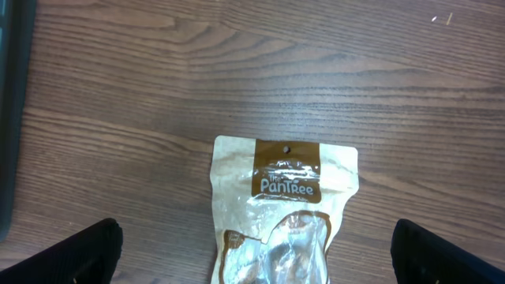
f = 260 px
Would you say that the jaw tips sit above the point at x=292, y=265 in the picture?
Yes.
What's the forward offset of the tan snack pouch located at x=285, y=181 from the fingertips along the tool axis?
146 mm from the fingertips.
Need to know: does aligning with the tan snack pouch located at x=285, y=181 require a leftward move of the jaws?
No
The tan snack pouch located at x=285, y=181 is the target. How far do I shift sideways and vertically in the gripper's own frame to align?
Go 33 mm to the right and 78 mm down.
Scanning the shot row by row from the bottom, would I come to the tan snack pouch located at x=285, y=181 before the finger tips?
No.
